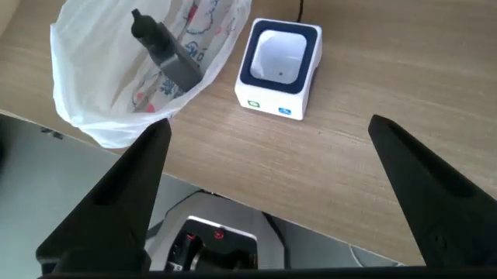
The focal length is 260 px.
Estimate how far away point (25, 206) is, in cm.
134.5
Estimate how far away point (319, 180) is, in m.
0.337
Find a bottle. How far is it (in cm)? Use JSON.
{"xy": [172, 58], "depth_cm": 32.5}
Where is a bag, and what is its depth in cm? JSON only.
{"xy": [114, 93], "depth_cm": 42.5}
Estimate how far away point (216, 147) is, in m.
0.382
